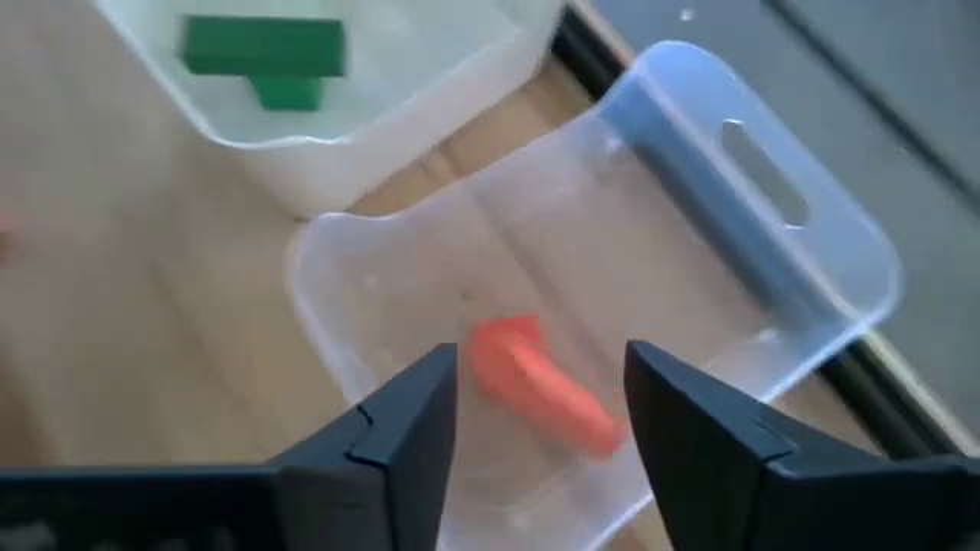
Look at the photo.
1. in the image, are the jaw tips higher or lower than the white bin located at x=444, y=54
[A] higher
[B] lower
[B] lower
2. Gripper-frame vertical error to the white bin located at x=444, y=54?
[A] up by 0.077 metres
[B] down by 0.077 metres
[A] up by 0.077 metres
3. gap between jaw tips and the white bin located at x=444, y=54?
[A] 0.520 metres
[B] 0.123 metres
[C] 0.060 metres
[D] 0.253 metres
[D] 0.253 metres
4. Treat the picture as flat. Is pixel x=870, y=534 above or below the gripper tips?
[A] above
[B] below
[B] below
